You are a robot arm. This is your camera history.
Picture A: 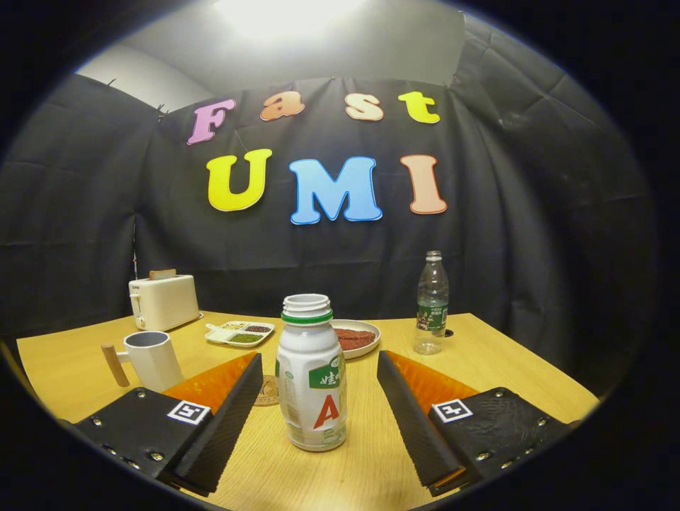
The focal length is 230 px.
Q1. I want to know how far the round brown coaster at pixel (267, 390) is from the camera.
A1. About 10.6 inches

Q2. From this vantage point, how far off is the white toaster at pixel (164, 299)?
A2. About 19.5 inches

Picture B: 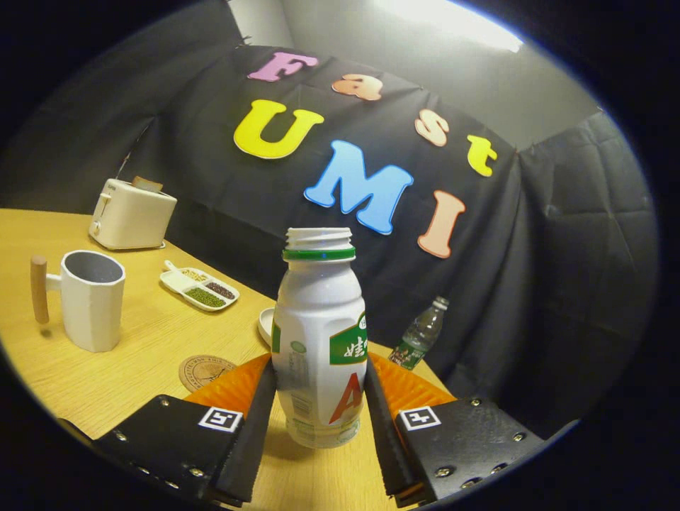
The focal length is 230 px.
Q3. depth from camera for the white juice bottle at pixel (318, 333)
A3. About 3.8 inches

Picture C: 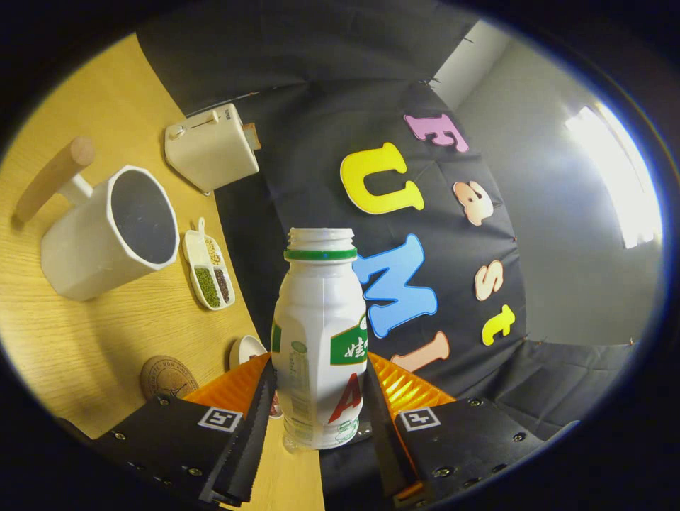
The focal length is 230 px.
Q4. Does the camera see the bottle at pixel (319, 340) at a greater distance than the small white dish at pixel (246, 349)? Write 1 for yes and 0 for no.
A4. 0

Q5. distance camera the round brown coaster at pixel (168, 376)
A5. About 5.8 inches

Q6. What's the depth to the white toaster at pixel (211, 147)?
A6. About 13.2 inches

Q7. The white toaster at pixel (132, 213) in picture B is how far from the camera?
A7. About 13.8 inches

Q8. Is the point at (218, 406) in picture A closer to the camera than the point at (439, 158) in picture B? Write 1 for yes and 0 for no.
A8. 1

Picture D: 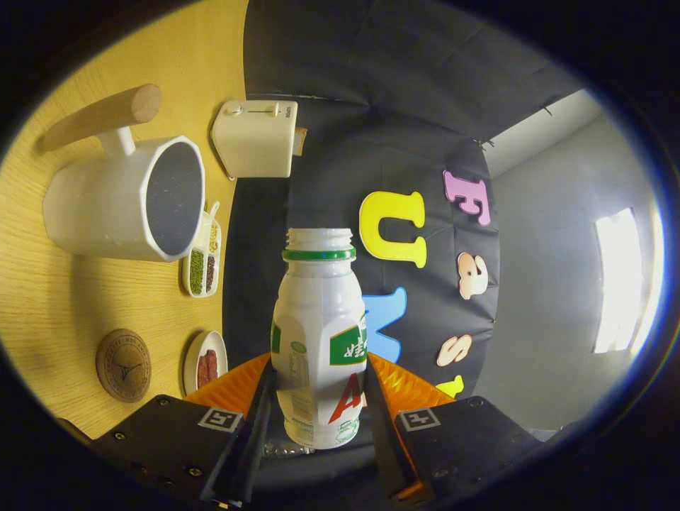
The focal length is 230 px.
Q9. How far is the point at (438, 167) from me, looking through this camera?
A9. About 34.3 inches

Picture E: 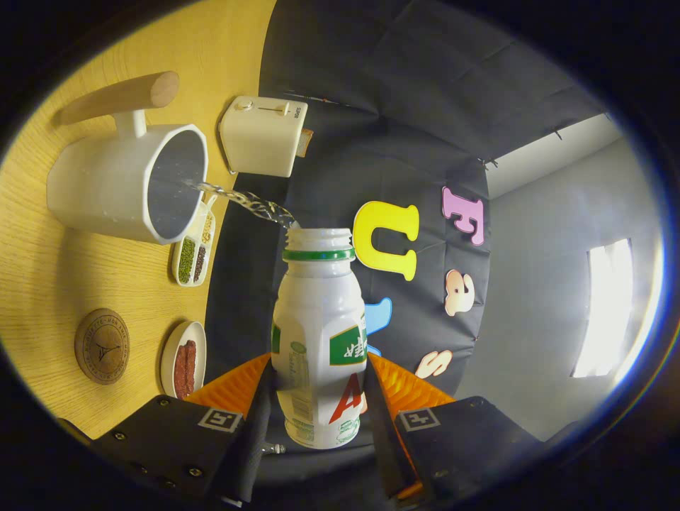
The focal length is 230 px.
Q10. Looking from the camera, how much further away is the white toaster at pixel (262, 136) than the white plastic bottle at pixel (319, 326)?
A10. About 10.1 inches

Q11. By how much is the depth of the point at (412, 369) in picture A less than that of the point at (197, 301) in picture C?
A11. 7.3 inches

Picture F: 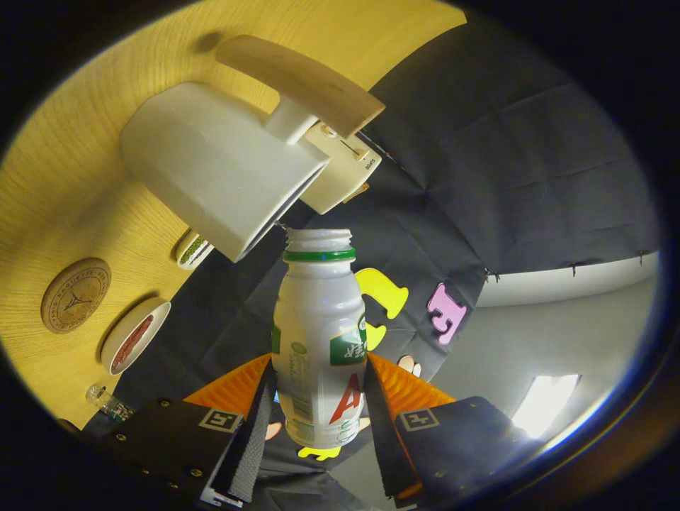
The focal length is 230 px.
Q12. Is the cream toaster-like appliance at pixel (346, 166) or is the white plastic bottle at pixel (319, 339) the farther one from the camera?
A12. The cream toaster-like appliance

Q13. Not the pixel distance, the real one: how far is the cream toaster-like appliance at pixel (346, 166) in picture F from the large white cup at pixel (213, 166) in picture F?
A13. About 14.5 inches

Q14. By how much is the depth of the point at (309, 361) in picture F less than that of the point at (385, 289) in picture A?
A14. 27.6 inches

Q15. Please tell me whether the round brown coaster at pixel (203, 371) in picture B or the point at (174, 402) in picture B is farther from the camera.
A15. The round brown coaster at pixel (203, 371) in picture B

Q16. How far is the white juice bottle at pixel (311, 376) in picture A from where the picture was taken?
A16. About 5.5 inches

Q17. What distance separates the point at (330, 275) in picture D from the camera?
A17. About 4.1 inches

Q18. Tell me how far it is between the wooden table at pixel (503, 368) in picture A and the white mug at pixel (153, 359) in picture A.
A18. About 21.2 inches

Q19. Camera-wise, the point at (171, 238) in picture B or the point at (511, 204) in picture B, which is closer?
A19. The point at (171, 238) in picture B

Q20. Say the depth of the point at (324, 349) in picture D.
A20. About 3.8 inches

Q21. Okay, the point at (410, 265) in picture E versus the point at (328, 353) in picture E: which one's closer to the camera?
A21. The point at (328, 353) in picture E

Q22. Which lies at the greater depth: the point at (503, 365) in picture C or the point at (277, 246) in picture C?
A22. The point at (503, 365) in picture C

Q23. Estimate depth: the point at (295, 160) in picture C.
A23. About 28.4 inches

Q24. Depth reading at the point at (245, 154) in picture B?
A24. About 27.0 inches

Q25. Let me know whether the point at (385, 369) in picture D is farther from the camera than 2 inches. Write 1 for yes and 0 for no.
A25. 1

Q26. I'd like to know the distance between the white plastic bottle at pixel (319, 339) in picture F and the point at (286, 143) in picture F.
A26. About 3.8 inches

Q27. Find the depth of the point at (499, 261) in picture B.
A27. About 30.9 inches

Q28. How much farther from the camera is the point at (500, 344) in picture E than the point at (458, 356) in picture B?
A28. 12.3 inches

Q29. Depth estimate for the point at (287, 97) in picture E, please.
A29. About 27.9 inches

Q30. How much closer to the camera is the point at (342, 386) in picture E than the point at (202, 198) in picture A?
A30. 28.4 inches

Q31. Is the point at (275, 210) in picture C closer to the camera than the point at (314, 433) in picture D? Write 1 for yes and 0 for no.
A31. 0

